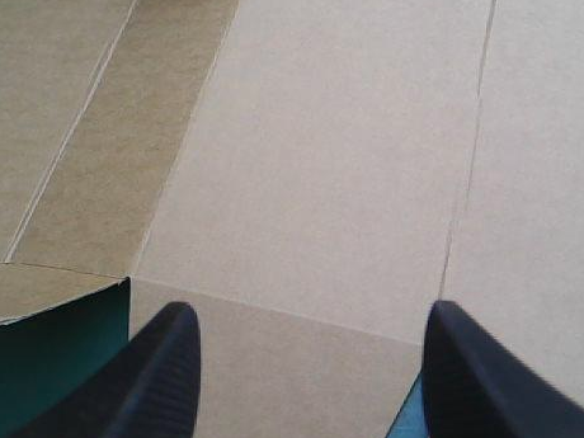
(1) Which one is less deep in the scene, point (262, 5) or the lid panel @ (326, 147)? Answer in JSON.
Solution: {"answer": "lid panel @ (326, 147)"}
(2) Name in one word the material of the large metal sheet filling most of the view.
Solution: cardboard
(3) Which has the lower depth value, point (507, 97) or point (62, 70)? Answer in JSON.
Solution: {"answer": "point (507, 97)"}
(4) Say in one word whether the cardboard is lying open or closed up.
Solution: open
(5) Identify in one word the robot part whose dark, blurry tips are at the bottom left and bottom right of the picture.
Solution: gripper
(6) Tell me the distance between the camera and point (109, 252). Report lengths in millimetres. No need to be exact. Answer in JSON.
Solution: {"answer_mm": 404}
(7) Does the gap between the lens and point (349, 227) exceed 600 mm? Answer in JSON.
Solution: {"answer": false}
